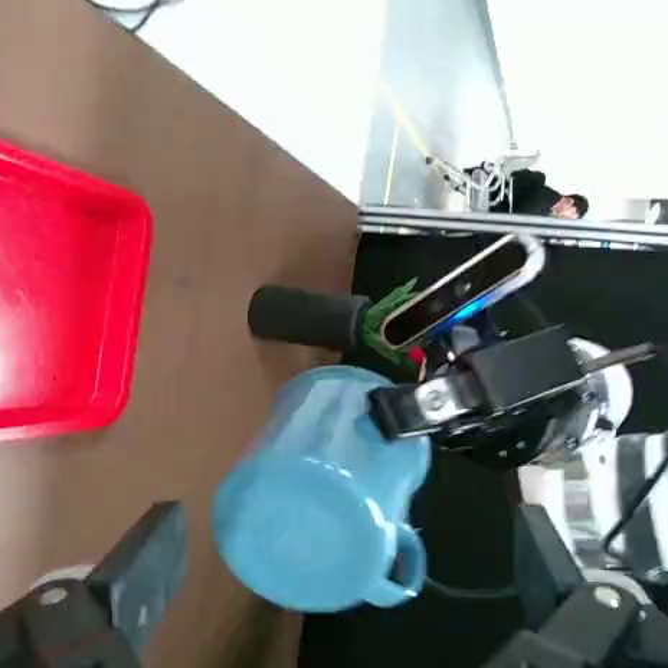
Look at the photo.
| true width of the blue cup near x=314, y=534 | 10 centimeters. |
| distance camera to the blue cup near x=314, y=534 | 28 centimeters. |
